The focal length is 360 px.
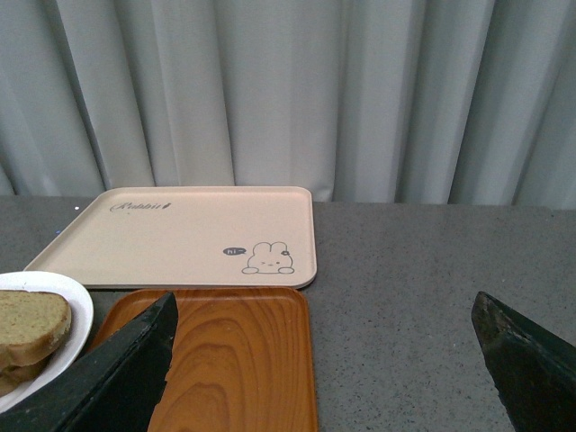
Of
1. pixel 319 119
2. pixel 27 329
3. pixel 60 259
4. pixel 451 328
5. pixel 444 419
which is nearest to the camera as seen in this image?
pixel 444 419

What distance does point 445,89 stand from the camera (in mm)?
547

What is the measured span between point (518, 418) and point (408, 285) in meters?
0.380

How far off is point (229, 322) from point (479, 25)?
0.511m

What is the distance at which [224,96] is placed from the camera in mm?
576

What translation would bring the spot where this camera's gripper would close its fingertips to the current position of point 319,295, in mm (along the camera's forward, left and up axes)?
(335, -30, -69)

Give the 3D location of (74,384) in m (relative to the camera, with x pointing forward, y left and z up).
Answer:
(0.065, 0.039, -0.030)

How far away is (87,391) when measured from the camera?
64mm

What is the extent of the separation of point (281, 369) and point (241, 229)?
25.7 centimetres

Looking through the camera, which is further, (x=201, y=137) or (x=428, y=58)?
(x=201, y=137)

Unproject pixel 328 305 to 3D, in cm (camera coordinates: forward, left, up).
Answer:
(42.0, -4.7, -10.0)

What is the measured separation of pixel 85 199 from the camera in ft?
2.152

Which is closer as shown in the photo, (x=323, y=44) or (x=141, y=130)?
(x=323, y=44)

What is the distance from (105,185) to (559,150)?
79.0 cm

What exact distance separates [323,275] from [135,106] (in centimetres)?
41.2

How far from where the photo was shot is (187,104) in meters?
0.563

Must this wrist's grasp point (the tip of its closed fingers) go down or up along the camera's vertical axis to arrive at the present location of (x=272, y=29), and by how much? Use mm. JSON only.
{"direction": "up", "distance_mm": 297}

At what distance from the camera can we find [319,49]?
521mm

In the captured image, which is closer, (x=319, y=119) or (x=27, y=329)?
(x=27, y=329)

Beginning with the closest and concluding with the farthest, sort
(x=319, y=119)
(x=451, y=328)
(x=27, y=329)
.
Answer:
(x=27, y=329) < (x=451, y=328) < (x=319, y=119)

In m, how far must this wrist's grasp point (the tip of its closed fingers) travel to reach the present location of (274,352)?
0.284

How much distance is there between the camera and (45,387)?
6.6cm

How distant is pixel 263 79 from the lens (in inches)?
21.74

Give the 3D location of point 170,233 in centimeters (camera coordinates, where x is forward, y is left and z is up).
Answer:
(55.1, 18.1, -2.1)

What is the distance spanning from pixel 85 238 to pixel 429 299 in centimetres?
49.7

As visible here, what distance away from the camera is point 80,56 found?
1.713 feet

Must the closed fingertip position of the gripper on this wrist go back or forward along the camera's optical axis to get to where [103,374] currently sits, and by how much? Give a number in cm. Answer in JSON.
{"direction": "back", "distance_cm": 3.3}
